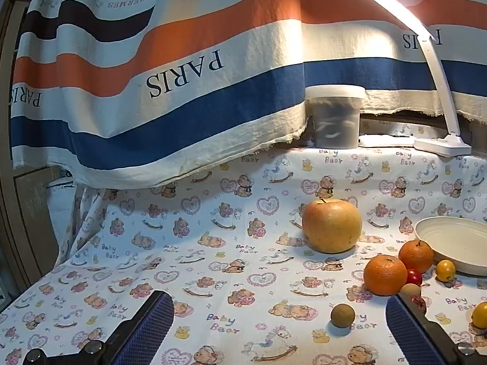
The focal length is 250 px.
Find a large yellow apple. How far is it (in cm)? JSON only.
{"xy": [331, 226], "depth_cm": 33.1}
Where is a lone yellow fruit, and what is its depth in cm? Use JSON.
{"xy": [484, 314], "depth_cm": 17.1}
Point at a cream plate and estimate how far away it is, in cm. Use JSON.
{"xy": [469, 245], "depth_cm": 33.6}
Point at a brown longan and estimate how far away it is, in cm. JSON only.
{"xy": [341, 314], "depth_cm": 21.5}
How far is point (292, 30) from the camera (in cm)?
30.1
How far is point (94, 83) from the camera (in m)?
0.292
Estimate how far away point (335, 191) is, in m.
0.404
